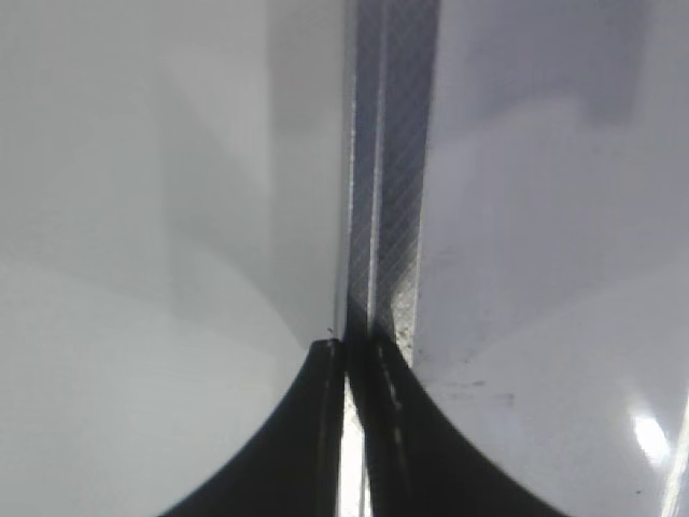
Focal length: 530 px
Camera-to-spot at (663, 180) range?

124 millimetres.

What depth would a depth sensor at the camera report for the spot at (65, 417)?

133 millimetres.

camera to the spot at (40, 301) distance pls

123 millimetres.

